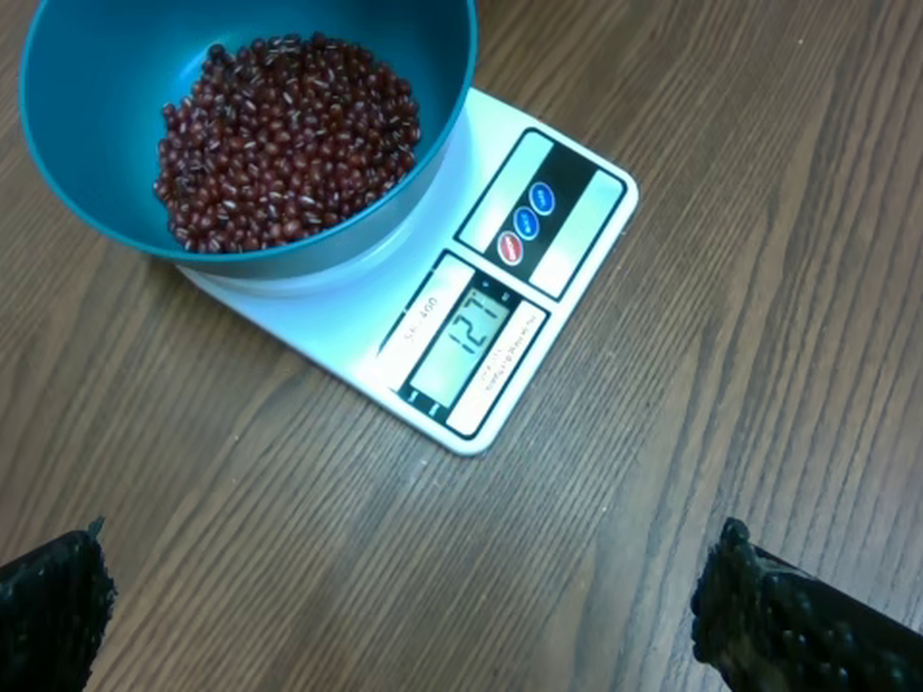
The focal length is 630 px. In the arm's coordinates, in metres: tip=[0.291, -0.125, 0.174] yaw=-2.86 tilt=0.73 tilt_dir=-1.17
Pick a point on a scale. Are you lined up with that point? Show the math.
Scale: at (427, 320)
Where the gripper would land if lowered straight down: (455, 539)
Error right in the picture ~ -0.010 m
Error up in the picture ~ 0.094 m
Picture right, in the arm's axes = (cos(yaw), sin(yaw)) = (cos(-2.86), sin(-2.86)) = (-0.961, -0.278)
Picture up, in the arm's axes = (-sin(yaw), cos(yaw)) = (0.278, -0.961)
Move = error right * picture right + error up * picture up = -0.010 * (-0.961, -0.278) + 0.094 * (0.278, -0.961) = (0.036, -0.088) m
Goal = tip + move = (0.291, -0.125) + (0.036, -0.088) = (0.327, -0.213) m
Length of the move = sqrt(0.036**2 + (-0.088)**2) = 0.095 m
Lined up (within 0.02 m)? 0.095 >= 0.02, so no
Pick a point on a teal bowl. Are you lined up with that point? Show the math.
Teal bowl: at (116, 50)
Where the gripper would land if lowered straight down: (455, 539)
Error right in the picture ~ -0.138 m
Error up in the picture ~ 0.198 m
Picture right, in the arm's axes = (cos(yaw), sin(yaw)) = (cos(-2.86), sin(-2.86)) = (-0.961, -0.278)
Picture up, in the arm's axes = (-sin(yaw), cos(yaw)) = (0.278, -0.961)
Move = error right * picture right + error up * picture up = -0.138 * (-0.961, -0.278) + 0.198 * (0.278, -0.961) = (0.188, -0.152) m
Goal = tip + move = (0.291, -0.125) + (0.188, -0.152) = (0.479, -0.277) m
Length of the move = sqrt(0.188**2 + (-0.152)**2) = 0.242 m
Lined up (within 0.02 m)? 0.242 >= 0.02, so no
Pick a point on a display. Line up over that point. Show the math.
Display: at (475, 323)
Where the gripper would land if lowered straight down: (455, 539)
Error right in the picture ~ 0.011 m
Error up in the picture ~ 0.092 m
Picture right, in the arm's axes = (cos(yaw), sin(yaw)) = (cos(-2.86), sin(-2.86)) = (-0.961, -0.278)
Picture up, in the arm's axes = (-sin(yaw), cos(yaw)) = (0.278, -0.961)
Move = error right * picture right + error up * picture up = 0.011 * (-0.961, -0.278) + 0.092 * (0.278, -0.961) = (0.015, -0.091) m
Goal = tip + move = (0.291, -0.125) + (0.015, -0.091) = (0.306, -0.216) m
Length of the move = sqrt(0.015**2 + (-0.091)**2) = 0.092 m
Lined up to begin with (within 0.02 m)? 0.092 >= 0.02, so no
